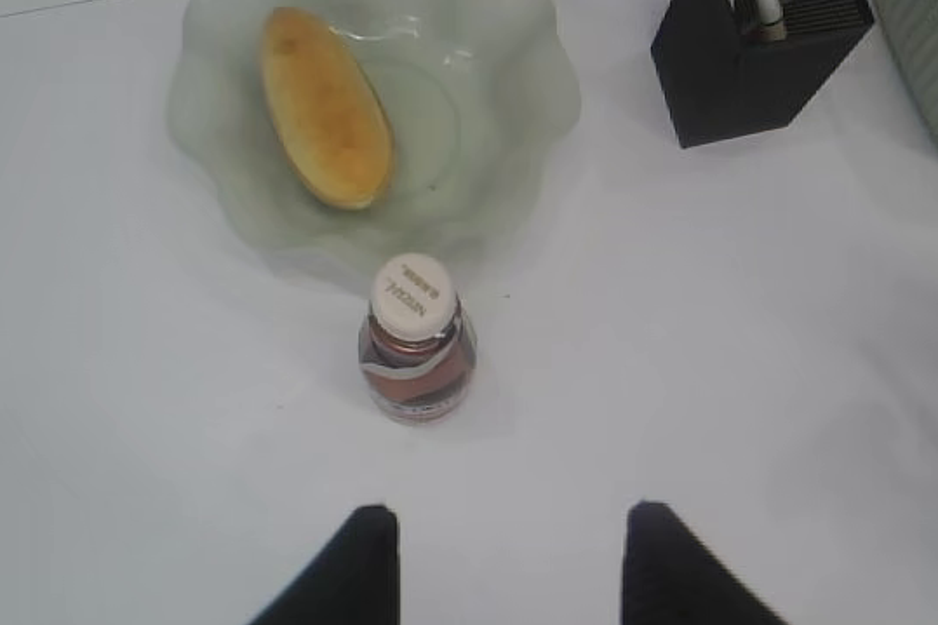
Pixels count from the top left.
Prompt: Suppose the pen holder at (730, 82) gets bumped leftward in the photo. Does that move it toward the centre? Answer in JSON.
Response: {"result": "yes"}

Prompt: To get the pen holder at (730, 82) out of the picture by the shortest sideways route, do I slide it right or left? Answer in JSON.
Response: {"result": "right"}

